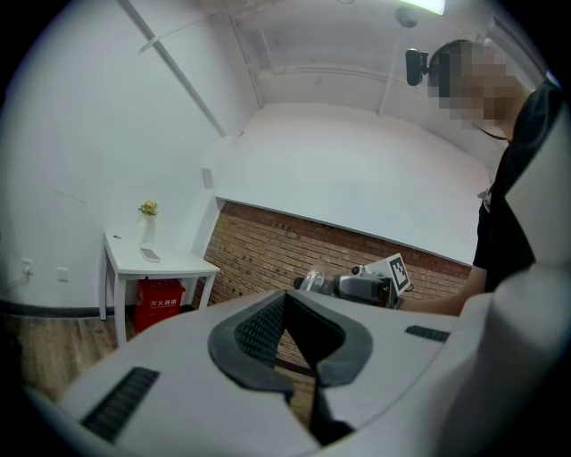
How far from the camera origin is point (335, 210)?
105.6 centimetres

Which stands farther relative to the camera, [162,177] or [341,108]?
[341,108]

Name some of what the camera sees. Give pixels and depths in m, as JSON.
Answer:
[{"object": "cup", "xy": [310, 281], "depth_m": 0.162}]

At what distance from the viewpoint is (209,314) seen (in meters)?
0.07

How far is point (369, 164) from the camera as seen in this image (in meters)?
1.08

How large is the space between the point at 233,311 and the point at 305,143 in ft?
5.06

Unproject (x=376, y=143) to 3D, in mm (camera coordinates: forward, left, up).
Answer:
(1124, -970, 891)

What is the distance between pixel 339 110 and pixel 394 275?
6.611 feet

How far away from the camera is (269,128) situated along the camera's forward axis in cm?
143.3

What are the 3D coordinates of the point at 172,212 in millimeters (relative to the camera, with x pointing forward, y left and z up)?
(1056, 1062, 139)

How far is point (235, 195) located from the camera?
1283 mm

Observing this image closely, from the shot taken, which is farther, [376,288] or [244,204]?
[244,204]

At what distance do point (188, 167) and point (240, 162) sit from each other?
0.55 meters

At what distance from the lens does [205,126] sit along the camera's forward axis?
1071 millimetres

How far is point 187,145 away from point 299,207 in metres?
1.21

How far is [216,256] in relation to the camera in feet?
4.38

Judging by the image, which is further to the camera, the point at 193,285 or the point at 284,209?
the point at 193,285

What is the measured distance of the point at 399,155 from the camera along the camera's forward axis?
104.6 centimetres
